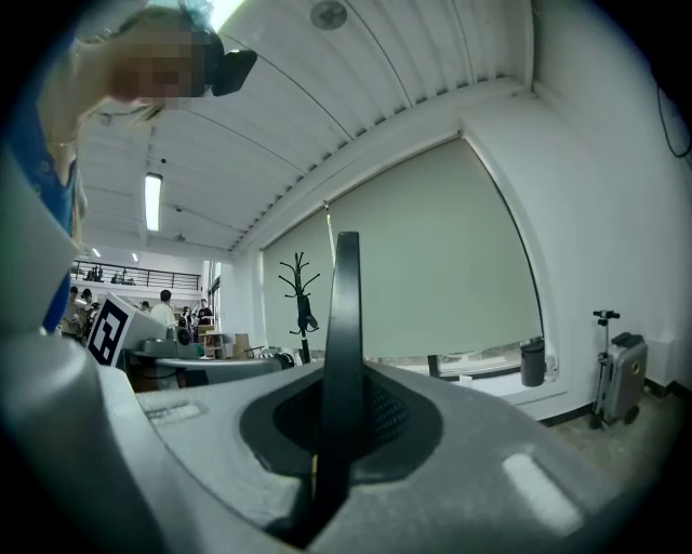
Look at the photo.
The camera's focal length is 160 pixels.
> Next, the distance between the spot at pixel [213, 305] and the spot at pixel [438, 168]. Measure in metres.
About 6.58 metres.
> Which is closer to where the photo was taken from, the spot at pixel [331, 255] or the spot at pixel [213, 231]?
The spot at pixel [331, 255].
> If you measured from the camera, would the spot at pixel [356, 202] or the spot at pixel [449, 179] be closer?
The spot at pixel [449, 179].
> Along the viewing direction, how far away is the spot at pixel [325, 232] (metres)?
About 2.06 metres.
